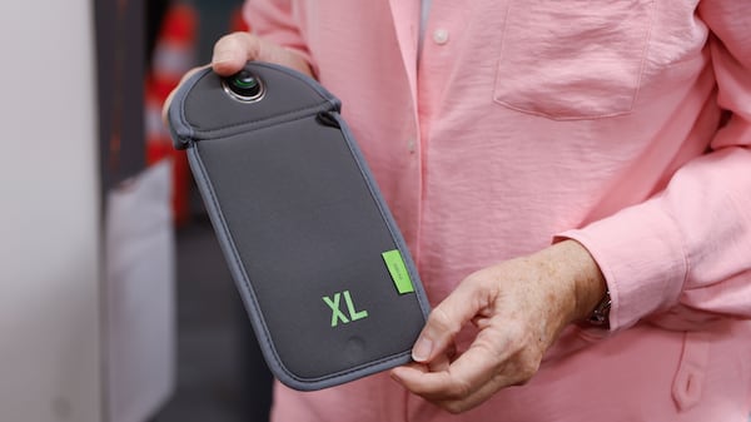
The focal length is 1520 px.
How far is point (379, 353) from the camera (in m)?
0.928
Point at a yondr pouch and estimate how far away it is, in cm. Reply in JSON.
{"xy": [301, 226], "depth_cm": 94.6}
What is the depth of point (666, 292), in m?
0.987
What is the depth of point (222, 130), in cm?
96.5
